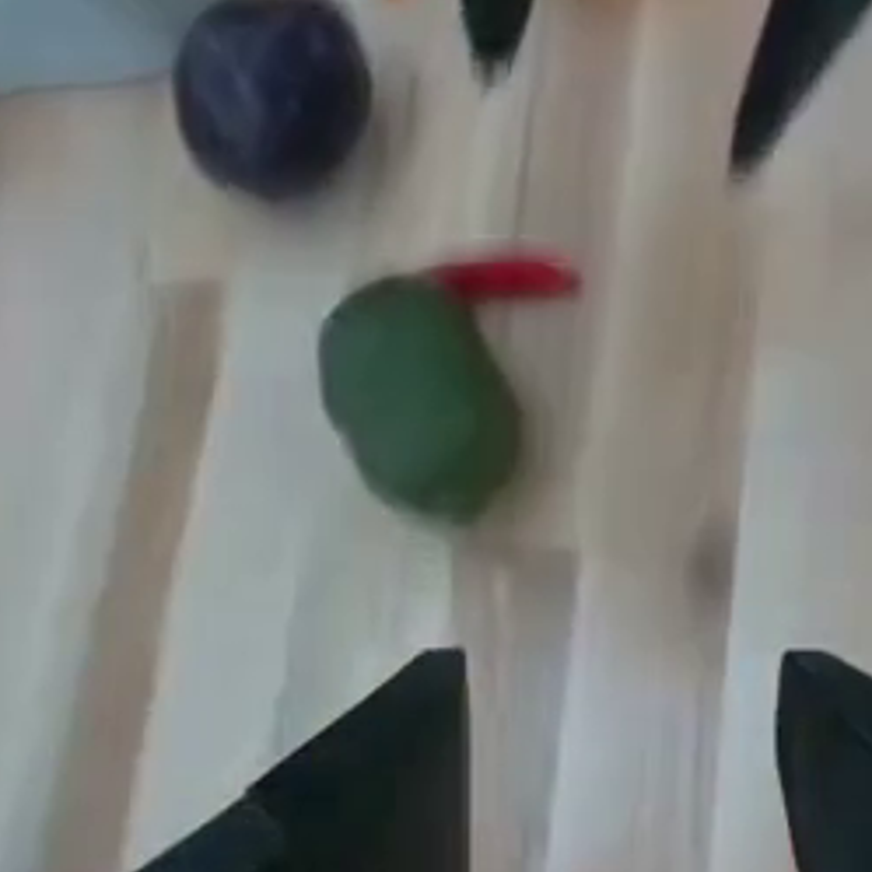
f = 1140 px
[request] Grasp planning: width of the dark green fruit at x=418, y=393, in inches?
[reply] The width across the dark green fruit at x=418, y=393 works out to 1.8 in.
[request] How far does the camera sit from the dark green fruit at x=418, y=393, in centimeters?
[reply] In camera coordinates, the dark green fruit at x=418, y=393 has a depth of 30.3 cm.
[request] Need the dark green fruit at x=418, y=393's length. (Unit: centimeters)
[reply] The longest side of the dark green fruit at x=418, y=393 is approximately 7.1 cm.
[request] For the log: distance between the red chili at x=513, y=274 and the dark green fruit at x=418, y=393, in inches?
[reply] The 3D distance between the red chili at x=513, y=274 and the dark green fruit at x=418, y=393 comes to 2.5 in.
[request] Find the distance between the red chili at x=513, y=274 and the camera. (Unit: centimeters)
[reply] The z-distance from the camera to the red chili at x=513, y=274 is 34.4 cm.
